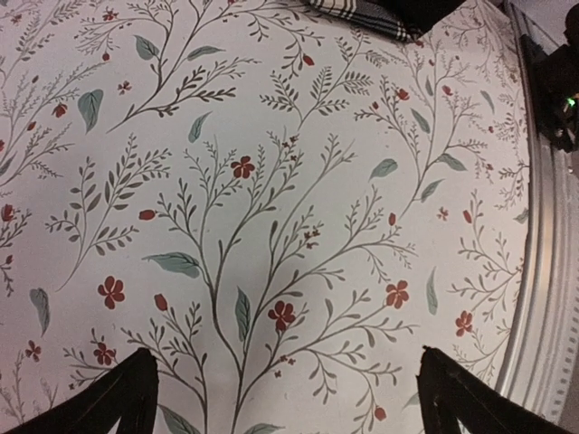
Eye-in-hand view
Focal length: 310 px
how far to the metal table rail at (543, 271) from the fingertips
Give it in centimetres. A rough figure will do. 27 cm away.
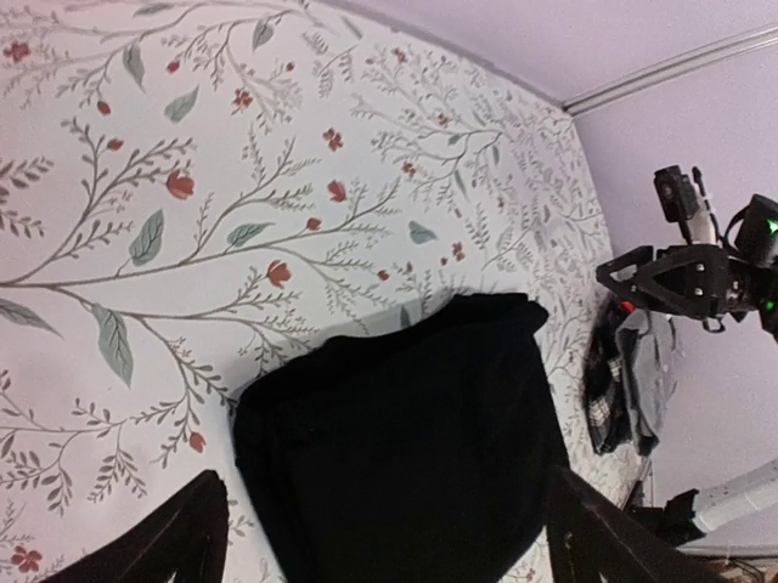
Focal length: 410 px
how far to the black garment at (401, 451) from the fingertips
Give it in centimetres. A rough figure will do. 17 cm away.
